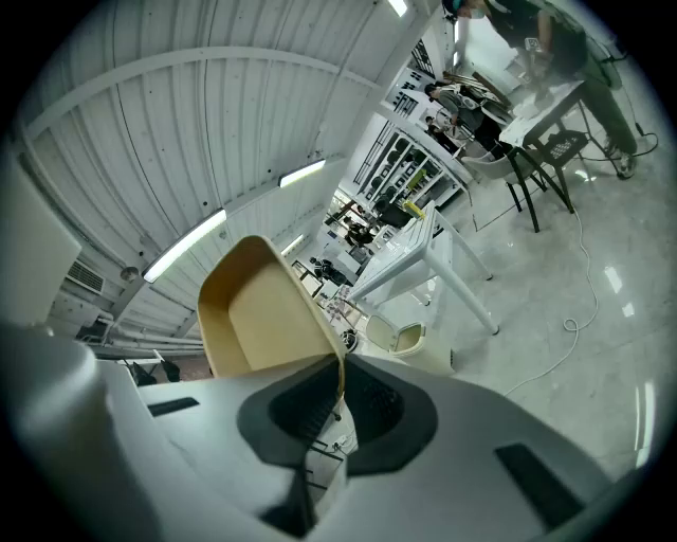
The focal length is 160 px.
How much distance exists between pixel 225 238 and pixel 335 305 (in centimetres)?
241.1

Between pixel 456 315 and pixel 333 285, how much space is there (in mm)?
2176

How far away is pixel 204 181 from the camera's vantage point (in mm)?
1459

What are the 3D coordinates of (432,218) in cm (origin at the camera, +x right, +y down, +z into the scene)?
(51.4, -30.8, 79.2)

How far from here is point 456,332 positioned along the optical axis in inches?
40.90

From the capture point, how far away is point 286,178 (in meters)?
2.323

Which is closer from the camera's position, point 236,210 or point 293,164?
point 236,210

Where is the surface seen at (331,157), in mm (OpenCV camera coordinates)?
(-219, -3028, 3597)

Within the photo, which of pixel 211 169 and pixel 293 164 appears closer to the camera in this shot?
pixel 211 169

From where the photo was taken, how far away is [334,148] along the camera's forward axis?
3.400m

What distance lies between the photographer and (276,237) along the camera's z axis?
174.23 inches

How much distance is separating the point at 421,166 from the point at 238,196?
11.690 ft

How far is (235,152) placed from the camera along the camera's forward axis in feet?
5.075

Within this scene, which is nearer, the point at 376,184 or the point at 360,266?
the point at 376,184

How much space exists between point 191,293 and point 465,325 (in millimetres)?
4160

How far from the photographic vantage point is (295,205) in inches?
161.59

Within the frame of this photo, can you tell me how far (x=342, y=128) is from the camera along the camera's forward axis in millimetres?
2935
